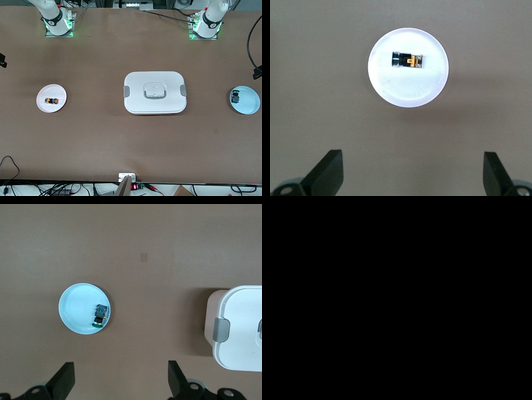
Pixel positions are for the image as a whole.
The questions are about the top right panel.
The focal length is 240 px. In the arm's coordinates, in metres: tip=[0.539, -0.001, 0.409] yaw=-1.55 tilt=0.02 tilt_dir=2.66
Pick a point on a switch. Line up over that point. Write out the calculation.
Switch: pixel (408, 60)
Going straight down, the gripper lands at: (426, 73)
Error right in the image ~ -0.039 m
Error up in the image ~ 0.032 m
Image right, in the arm's axes = (cos(yaw), sin(yaw)) = (cos(-1.55), sin(-1.55)) = (0.021, -1.000)
Image up, in the arm's axes = (-sin(yaw), cos(yaw)) = (1.000, 0.021)
Move = error right * image right + error up * image up = -0.039 * (0.021, -1.000) + 0.032 * (1.000, 0.021) = (0.031, 0.040) m
New position = tip + move = (0.539, -0.001) + (0.031, 0.040) = (0.570, 0.039) m
Distance to move = sqrt(0.031**2 + 0.040**2) = 0.051 m
Already lined up (within 0.02 m)? 0.051 >= 0.02, so no
